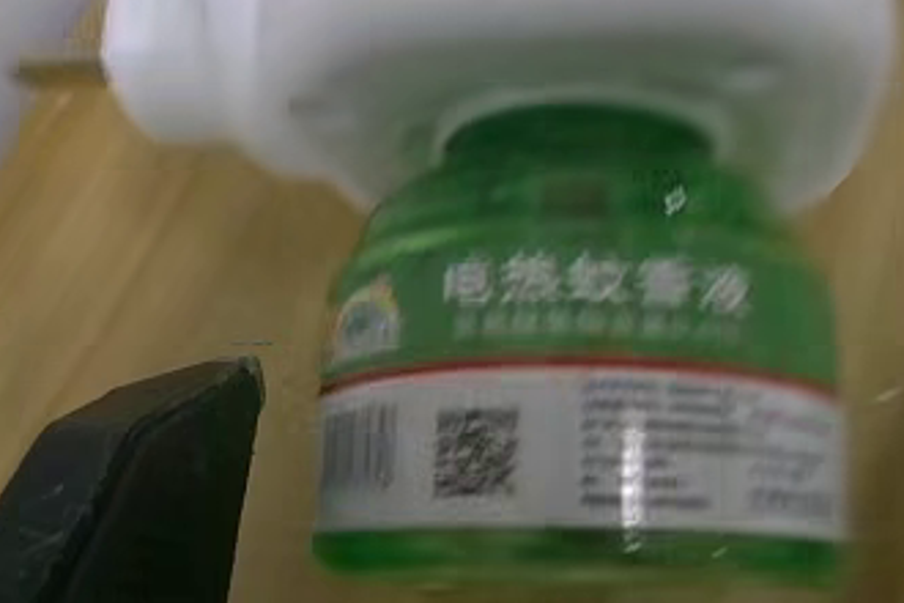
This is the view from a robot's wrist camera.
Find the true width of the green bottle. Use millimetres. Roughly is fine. About 41 mm.
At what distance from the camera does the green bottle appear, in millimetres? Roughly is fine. About 79 mm.
